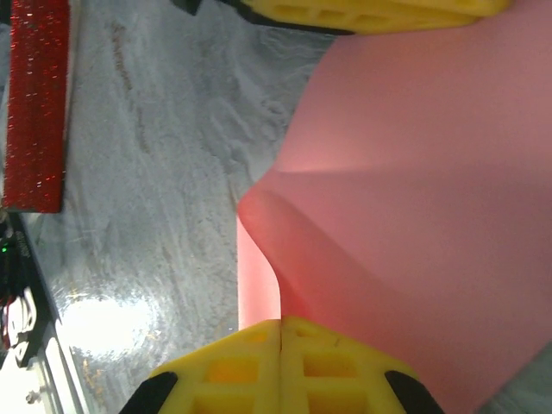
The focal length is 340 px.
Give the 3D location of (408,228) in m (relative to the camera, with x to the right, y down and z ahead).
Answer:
(0.039, 0.006, 0.099)

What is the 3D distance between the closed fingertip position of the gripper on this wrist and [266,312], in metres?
0.037

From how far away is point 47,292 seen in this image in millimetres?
297

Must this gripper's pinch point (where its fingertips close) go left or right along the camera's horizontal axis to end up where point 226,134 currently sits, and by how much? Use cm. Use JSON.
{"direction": "left", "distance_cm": 2.4}

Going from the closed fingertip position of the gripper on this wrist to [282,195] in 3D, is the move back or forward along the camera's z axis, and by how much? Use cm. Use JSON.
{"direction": "forward", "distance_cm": 3.7}

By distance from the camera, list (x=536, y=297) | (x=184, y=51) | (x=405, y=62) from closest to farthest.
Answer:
(x=536, y=297) → (x=405, y=62) → (x=184, y=51)

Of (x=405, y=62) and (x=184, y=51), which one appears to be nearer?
(x=405, y=62)

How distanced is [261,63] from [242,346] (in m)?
0.116

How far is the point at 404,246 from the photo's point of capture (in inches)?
3.90

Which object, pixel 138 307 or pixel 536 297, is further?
pixel 138 307

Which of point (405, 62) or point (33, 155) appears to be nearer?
point (405, 62)

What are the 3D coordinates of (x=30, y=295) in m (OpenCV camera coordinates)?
(-0.220, 0.079, 0.298)

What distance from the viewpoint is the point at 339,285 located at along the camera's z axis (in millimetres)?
112

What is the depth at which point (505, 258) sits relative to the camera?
8.3 cm

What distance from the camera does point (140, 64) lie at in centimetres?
21.6

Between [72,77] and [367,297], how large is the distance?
31.7cm

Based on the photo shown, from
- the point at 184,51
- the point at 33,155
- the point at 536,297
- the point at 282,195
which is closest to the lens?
the point at 536,297

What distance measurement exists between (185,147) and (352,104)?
0.096 meters

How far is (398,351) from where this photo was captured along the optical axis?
0.322 ft

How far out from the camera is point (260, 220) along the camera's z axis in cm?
13.7

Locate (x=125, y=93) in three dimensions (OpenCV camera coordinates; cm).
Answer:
(-10.2, -7.7, 22.5)

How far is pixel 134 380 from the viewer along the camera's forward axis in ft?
0.624

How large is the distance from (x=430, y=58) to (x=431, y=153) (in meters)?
0.028

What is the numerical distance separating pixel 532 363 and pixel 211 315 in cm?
11.6

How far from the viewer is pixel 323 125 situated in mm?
121

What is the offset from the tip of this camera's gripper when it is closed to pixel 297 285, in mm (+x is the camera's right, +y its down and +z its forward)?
(7, -7, 29)

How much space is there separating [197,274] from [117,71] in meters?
0.167
